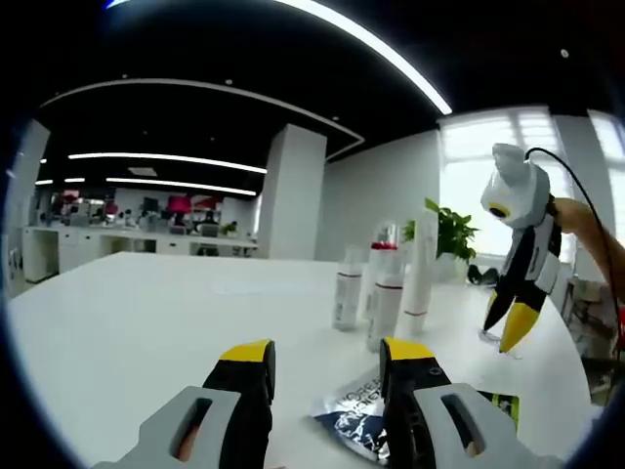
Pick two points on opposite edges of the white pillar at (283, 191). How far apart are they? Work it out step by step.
Real size ~ 85.0 cm
Opposite edges: (264, 189), (320, 195)
Apparent size = sqrt((320 - 264)**2 + (195 - 189)**2) = 56 px
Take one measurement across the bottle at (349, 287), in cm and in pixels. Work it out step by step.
Real size ~ 3.5 cm
Opposite edges: (335, 286), (360, 289)
Apparent size = sqrt((360 - 335)**2 + (289 - 286)**2) = 25 px
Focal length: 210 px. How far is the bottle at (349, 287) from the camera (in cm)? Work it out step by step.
Depth = focal length * real size / apparent size = 210 * 3.5 / 25 = 29.4 cm
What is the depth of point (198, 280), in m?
0.439
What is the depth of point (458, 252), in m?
0.788
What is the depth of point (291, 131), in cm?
269.8
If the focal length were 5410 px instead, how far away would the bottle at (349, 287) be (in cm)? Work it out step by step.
Depth = focal length * real size / apparent size = 5410 * 3.5 / 25 = 757.4 cm
